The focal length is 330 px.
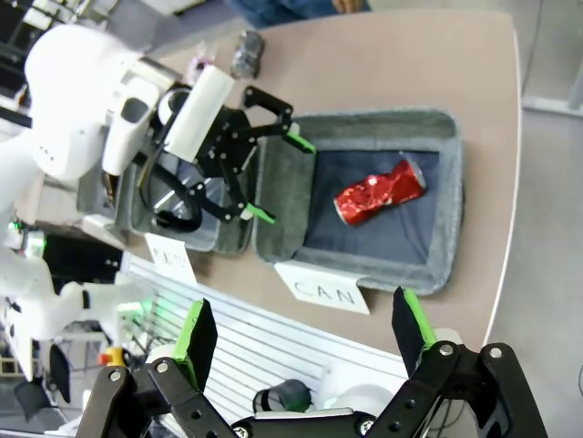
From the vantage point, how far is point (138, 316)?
92.5cm

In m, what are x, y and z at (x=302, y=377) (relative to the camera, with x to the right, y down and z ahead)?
(0.023, 0.325, 0.663)

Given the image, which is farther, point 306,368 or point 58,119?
point 306,368

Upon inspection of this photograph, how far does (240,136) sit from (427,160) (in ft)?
0.924

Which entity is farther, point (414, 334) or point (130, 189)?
point (130, 189)

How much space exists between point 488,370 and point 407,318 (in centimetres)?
4.1

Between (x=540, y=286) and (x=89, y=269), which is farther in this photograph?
(x=89, y=269)

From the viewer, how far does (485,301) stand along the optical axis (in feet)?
1.287

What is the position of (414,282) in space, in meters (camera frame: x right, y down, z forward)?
(0.165, 0.077, 0.424)

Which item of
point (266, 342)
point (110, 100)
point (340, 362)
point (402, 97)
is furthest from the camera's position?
point (266, 342)

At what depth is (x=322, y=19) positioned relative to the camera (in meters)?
0.612

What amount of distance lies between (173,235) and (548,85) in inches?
60.76

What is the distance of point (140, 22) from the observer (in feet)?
8.202

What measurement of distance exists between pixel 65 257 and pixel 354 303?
1.951 metres

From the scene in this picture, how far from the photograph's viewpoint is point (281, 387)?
63.4 cm

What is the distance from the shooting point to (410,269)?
1.470ft

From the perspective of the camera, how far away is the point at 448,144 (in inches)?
16.58

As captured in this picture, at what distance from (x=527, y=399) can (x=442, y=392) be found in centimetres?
2.8

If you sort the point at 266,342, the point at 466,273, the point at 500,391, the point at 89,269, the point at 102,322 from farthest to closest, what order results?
1. the point at 89,269
2. the point at 102,322
3. the point at 266,342
4. the point at 466,273
5. the point at 500,391

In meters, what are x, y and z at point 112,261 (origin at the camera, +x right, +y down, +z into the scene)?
(-1.203, 0.239, 1.993)

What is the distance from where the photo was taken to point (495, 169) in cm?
41.1

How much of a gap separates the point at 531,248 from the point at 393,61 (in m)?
0.987

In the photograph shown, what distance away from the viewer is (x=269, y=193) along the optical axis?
1.681 feet
